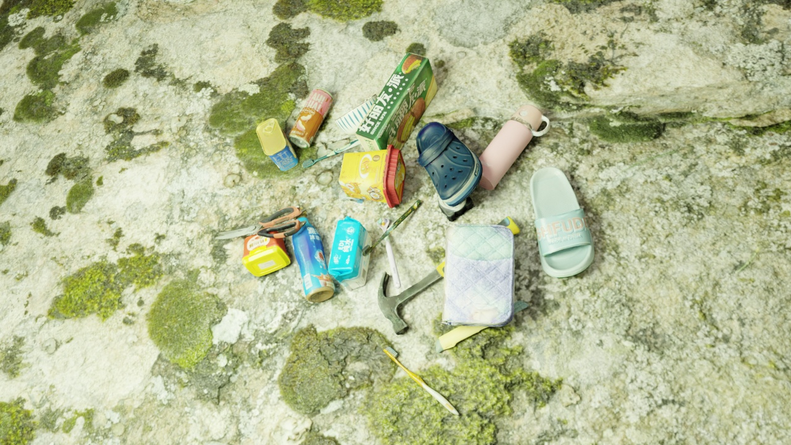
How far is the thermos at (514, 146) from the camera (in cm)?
120.3
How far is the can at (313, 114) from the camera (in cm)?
138.6
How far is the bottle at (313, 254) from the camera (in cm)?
122.6
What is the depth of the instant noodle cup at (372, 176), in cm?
123.0
